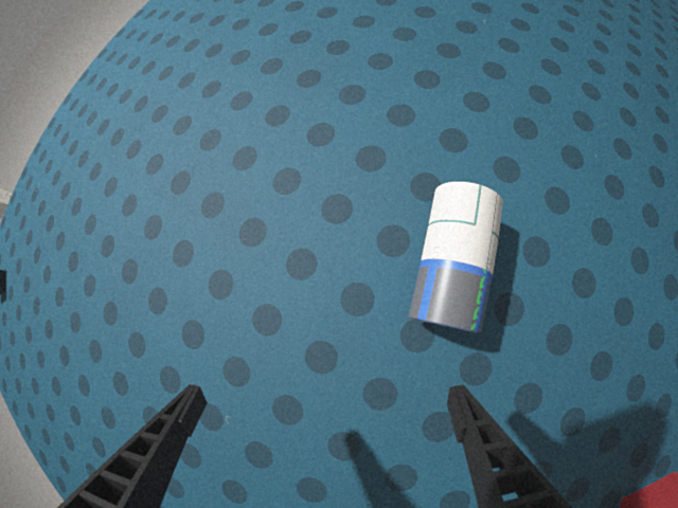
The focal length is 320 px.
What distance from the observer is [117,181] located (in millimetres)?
206

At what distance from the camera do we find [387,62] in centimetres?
18.5

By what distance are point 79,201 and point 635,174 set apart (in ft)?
1.382

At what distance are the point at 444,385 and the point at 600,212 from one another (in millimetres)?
135

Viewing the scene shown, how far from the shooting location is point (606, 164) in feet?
0.480

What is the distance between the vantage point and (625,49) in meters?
0.159

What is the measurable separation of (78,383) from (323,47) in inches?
12.29

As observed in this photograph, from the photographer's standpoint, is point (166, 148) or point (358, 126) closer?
point (358, 126)

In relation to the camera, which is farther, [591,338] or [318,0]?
[318,0]

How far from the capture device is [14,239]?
0.761 ft

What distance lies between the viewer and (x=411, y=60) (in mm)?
182

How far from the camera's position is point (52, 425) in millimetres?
178

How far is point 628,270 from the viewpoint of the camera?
5.21 inches

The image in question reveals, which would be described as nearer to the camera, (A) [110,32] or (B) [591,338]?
(B) [591,338]

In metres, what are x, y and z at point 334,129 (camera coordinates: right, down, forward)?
(-0.004, -0.073, 0.180)

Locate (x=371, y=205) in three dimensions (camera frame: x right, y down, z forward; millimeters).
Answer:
(17, -25, 166)

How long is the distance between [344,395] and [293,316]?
4.7 cm
